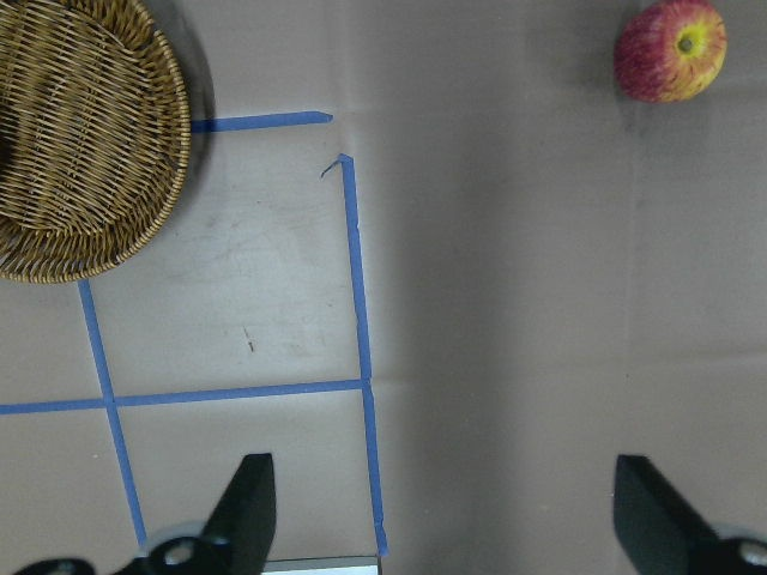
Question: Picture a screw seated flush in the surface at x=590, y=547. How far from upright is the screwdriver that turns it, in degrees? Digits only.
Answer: 0

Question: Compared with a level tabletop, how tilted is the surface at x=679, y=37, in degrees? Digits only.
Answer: 10

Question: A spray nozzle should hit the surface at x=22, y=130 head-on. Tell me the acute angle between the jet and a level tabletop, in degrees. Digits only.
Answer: 89

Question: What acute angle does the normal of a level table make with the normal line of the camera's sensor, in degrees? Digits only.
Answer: 15

